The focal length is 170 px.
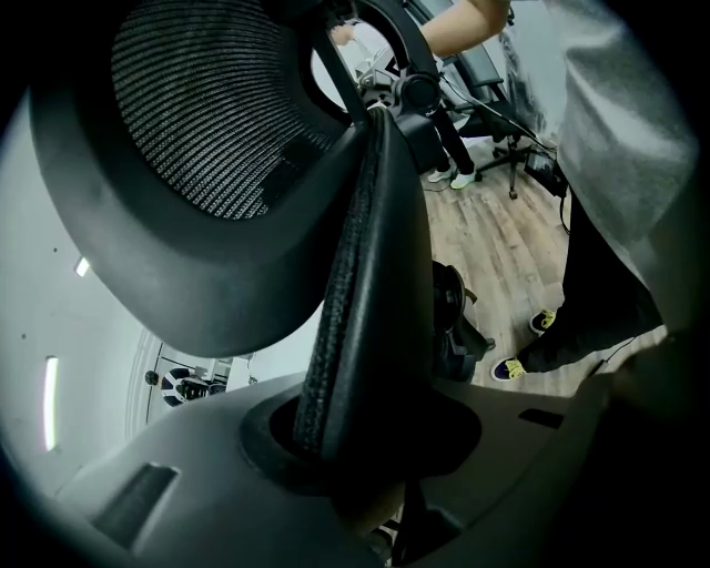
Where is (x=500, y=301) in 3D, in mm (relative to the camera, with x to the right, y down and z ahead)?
(819, 88, 768)

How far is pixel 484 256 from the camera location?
3.047 feet

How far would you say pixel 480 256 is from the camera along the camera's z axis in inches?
37.20

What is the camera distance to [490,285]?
2.757 feet

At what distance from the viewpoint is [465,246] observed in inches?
41.33

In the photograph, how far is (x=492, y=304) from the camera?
2.620 ft

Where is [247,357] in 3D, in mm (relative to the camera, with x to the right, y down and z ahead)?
(-578, 390, 772)

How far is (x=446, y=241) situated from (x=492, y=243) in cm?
33.7

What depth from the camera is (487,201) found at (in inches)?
40.38

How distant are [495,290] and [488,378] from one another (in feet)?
1.63

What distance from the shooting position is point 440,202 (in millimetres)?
1357

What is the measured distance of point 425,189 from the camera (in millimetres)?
1561

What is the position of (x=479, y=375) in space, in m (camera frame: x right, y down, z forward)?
(0.650, 0.472, 0.695)

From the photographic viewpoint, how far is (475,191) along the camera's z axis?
3.712ft
